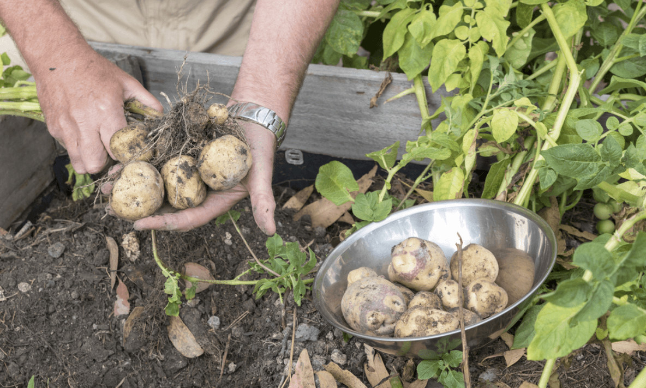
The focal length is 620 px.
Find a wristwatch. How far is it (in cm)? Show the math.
Location: (260, 118)
Endpoints: (232, 104), (285, 132)
Apparent size = sqrt((285 - 232)**2 + (132 - 104)**2) = 60 px
Physical size ~ 7.5 cm
Depth = focal length * physical size / apparent size = 620 * 7.5 / 60 = 77.5 cm
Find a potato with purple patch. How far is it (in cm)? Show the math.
Location: (372, 306)
Endpoints: (341, 299), (403, 312)
Apparent size = sqrt((403 - 341)**2 + (312 - 299)**2) = 63 px
Physical size ~ 6.6 cm
Depth = focal length * physical size / apparent size = 620 * 6.6 / 63 = 65.0 cm
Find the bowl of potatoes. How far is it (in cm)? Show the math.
Location: (429, 274)
Endpoints: (316, 305), (555, 245)
Apparent size = sqrt((555 - 316)**2 + (305 - 245)**2) = 246 px
Physical size ~ 26.7 cm
Depth = focal length * physical size / apparent size = 620 * 26.7 / 246 = 67.3 cm
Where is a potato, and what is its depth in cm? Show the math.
Location: (425, 322)
Endpoints: (395, 325), (457, 320)
Apparent size = sqrt((457 - 395)**2 + (325 - 320)**2) = 62 px
Physical size ~ 6.2 cm
Depth = focal length * physical size / apparent size = 620 * 6.2 / 62 = 62.0 cm
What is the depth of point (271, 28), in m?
0.84
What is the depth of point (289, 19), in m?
0.83
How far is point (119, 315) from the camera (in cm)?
80.7
